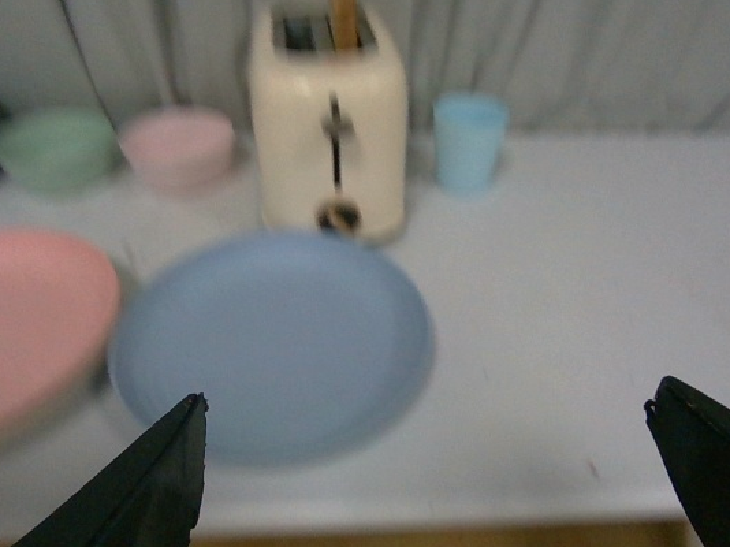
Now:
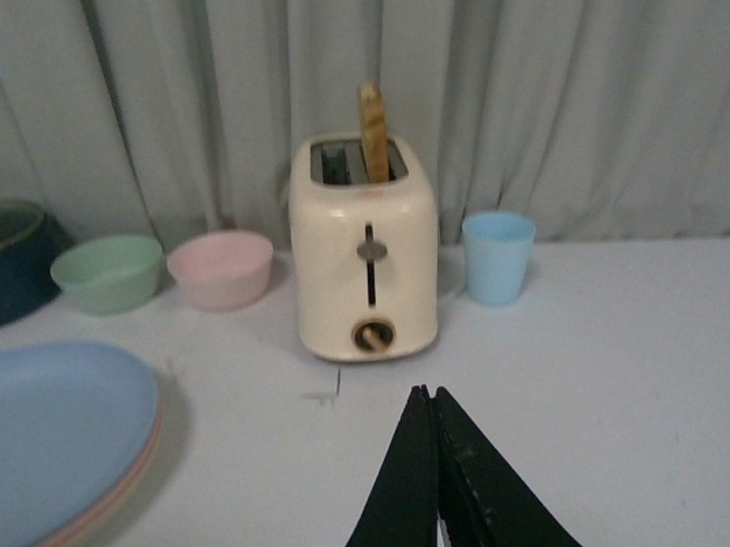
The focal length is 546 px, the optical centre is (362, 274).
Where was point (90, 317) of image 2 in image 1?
[37, 197]
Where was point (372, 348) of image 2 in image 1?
[336, 230]
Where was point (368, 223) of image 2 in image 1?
[334, 98]
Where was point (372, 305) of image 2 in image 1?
[337, 185]
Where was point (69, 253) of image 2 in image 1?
[7, 127]
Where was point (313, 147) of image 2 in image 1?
[275, 13]
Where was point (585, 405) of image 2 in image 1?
[546, 291]
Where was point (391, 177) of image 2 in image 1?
[359, 46]
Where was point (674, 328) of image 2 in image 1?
[638, 220]
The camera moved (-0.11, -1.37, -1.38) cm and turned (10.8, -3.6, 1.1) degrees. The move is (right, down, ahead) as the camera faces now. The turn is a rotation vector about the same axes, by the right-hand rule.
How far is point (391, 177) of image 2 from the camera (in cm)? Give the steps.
In image 1: (359, 46)
Lens distortion: small
Corrected for the turn = (359, 46) rotated by (-10.8, 3.6, -1.1) degrees = (389, 159)
Disparity in y = 159 − 177 = -18 px
Pixels from centre = 159 − 274 = -115 px
Depth = (focal length × move down − pixels from centre × move ahead) ÷ disparity = (546 × (-1.37) − (-115) × (-1.38)) ÷ (-18) = (-748.02 − 158.7) ÷ (-18) = -906.72 ÷ (-18) = 50.4 cm
